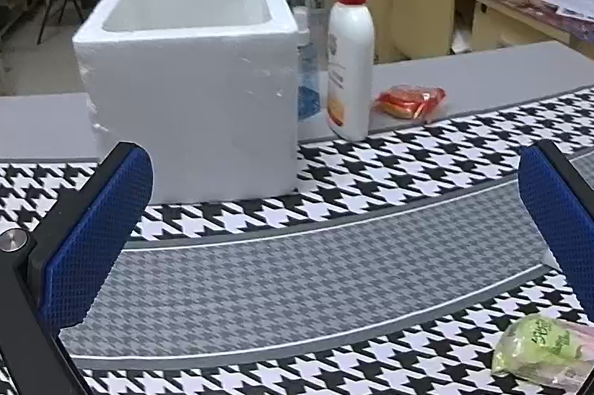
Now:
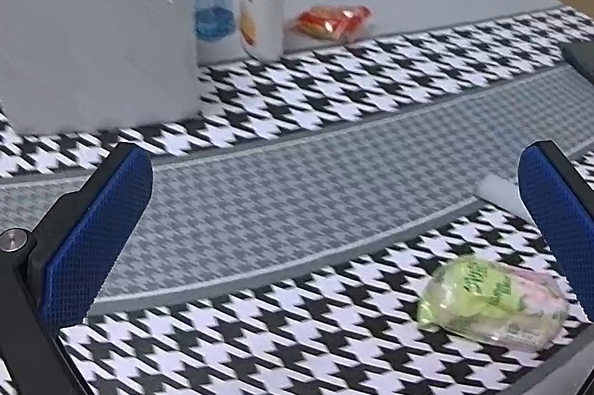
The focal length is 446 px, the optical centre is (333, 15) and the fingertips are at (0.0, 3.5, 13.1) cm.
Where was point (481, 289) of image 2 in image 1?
[546, 341]
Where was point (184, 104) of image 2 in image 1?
[282, 181]
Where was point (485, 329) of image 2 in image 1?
[547, 374]
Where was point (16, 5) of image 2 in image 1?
[127, 89]
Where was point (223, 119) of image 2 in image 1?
[317, 195]
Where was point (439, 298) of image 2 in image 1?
[511, 349]
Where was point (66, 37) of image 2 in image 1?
[178, 121]
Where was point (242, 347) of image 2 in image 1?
[343, 392]
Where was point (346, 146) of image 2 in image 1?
[429, 220]
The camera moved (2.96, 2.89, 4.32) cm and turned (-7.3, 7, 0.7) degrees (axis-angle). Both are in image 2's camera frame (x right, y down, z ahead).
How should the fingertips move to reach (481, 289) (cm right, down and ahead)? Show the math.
Match in image 1: (546, 341)
Lens distortion: too large to triangulate
Depth ~ 18.9 cm
Right of the camera ~ 7.6 cm
Down from the camera ~ 14.2 cm
Offset = (right, down, depth) - fingertips = (7.6, 14.2, 18.9) - (0.0, 3.5, 13.1) = (7.6, 10.7, 5.8) cm
Would the fingertips close on that exact spot? no
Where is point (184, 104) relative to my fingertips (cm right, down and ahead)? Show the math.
Match in image 1: (282, 181)
Lens distortion: too large to triangulate
Depth ~ 33.5 cm
Right of the camera ~ -11.9 cm
Down from the camera ~ 7.1 cm
Offset = (right, down, depth) - fingertips = (-11.9, 7.1, 33.5) - (0.0, 3.5, 13.1) = (-11.9, 3.6, 20.4) cm
Would the fingertips close on that exact spot? no
